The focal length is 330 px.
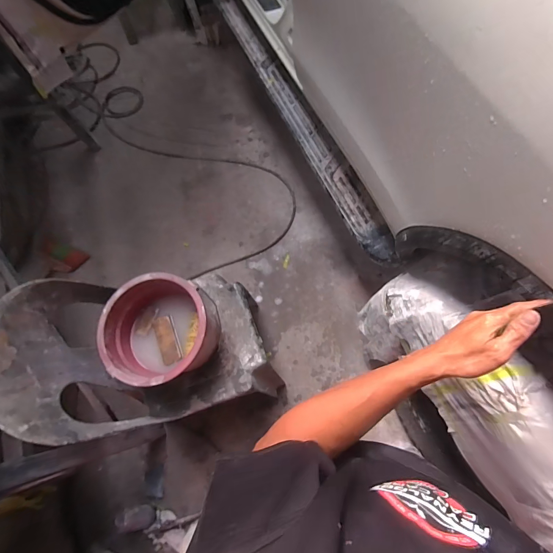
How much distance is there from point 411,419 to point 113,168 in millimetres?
2011

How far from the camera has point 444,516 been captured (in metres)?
0.233

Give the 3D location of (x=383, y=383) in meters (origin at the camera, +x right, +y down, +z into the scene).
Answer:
(0.130, 0.130, 0.385)

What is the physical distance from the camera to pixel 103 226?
1.821m

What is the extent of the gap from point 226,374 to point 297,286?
2.214 feet

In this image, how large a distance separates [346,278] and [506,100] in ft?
3.914

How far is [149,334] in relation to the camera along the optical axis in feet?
3.198

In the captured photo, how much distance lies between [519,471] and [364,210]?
832mm

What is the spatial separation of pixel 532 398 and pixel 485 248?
273 mm

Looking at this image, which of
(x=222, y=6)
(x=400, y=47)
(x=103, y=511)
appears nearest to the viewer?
(x=400, y=47)

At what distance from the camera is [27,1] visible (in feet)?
3.849

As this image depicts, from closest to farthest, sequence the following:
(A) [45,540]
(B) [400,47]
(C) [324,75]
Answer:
(B) [400,47], (C) [324,75], (A) [45,540]

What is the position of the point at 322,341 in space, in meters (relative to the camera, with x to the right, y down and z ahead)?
(0.212, 0.299, 1.466)

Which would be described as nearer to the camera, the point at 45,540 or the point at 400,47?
the point at 400,47

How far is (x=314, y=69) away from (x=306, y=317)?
96.7 centimetres

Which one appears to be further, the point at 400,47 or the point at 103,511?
the point at 103,511

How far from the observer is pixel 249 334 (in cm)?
103.1

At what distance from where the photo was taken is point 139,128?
6.665ft

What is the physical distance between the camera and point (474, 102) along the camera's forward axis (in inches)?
17.25

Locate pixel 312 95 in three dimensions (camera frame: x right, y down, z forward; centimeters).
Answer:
(12.6, -60.4, 110.6)

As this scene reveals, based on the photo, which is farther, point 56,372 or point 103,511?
point 103,511

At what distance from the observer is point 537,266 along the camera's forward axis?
430mm

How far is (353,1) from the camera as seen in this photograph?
640mm
